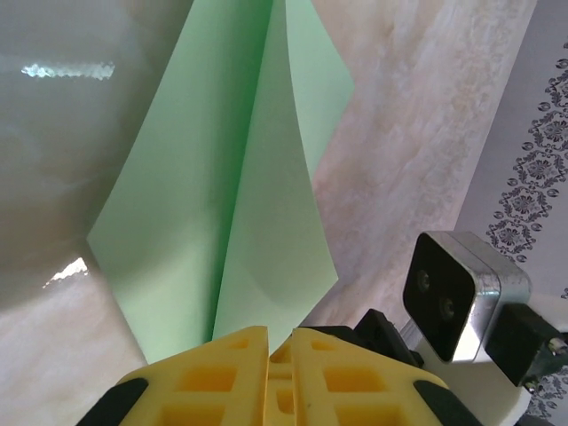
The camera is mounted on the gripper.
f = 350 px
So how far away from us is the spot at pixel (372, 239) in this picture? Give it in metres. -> ~0.264 metres
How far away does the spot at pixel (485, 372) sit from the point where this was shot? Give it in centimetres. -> ~13.1 centimetres
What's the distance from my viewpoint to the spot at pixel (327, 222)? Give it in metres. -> ~0.197 metres
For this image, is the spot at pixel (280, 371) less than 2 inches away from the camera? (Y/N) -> N
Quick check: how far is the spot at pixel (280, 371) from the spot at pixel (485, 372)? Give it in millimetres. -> ~78 millimetres
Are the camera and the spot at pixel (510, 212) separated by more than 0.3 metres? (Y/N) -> Y
